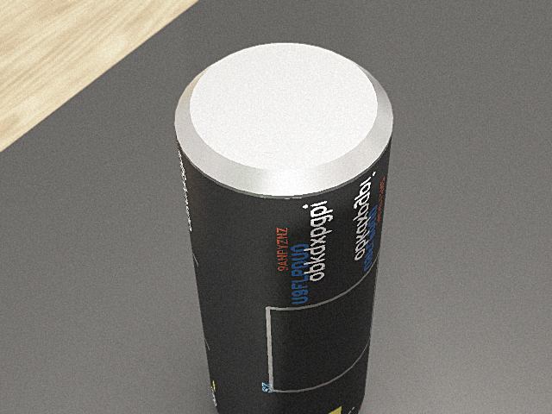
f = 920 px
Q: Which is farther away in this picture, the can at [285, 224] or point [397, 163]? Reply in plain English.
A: Of the can at [285, 224] and point [397, 163], the more remote from the camera is point [397, 163].
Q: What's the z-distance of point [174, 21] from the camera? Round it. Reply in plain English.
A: Looking through the camera, point [174, 21] is about 46 cm away.
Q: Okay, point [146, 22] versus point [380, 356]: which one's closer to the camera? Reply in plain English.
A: Looking at point [146, 22] and point [380, 356], what sits nearer the lens is point [380, 356].
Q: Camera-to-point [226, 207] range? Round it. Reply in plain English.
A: Point [226, 207] appears at a camera distance of 22 cm.
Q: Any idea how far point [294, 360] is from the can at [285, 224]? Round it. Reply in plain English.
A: Measured point to point, point [294, 360] and the can at [285, 224] are 6 cm apart.
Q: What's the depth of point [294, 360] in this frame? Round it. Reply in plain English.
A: The camera is separated from point [294, 360] by 26 cm.
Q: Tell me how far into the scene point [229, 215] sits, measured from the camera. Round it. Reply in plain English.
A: Measured from the camera, point [229, 215] is 22 cm away.
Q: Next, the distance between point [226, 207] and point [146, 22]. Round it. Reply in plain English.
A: Point [146, 22] lies at a distance from point [226, 207] of about 146 cm.
